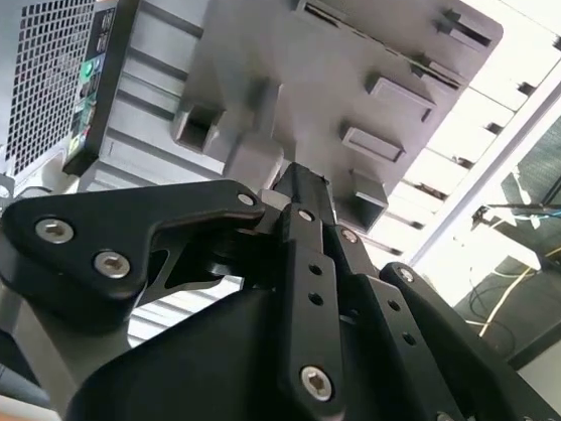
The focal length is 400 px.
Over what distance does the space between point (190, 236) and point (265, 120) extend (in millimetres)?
176

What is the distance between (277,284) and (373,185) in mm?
294

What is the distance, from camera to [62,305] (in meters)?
0.070

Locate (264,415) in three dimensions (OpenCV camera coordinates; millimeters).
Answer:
(-3, 33, 64)

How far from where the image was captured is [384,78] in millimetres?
323

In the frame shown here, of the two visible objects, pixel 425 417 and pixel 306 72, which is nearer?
pixel 425 417

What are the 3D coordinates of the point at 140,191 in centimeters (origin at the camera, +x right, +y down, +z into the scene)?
(-3.4, -0.5, 9.6)

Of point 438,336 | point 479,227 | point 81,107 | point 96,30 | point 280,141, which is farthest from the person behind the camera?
point 479,227

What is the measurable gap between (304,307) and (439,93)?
1.005 feet

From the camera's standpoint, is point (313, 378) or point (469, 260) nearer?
point (313, 378)

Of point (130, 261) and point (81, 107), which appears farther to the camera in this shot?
point (81, 107)

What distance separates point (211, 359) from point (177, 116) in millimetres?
307

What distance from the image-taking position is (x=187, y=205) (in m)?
0.101

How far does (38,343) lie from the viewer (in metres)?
0.070

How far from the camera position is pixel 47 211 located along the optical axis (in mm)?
78

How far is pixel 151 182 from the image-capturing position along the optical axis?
399 mm

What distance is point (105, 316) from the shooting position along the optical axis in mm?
70

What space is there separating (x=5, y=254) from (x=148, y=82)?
1.011 ft

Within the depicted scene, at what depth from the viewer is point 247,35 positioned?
318 millimetres

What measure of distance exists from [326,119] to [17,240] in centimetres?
30.8

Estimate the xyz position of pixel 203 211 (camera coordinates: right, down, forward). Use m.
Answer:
(-0.019, 0.000, 0.101)

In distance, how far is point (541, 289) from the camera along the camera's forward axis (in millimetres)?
1528

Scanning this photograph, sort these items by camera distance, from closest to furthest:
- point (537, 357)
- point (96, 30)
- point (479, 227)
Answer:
point (96, 30)
point (479, 227)
point (537, 357)
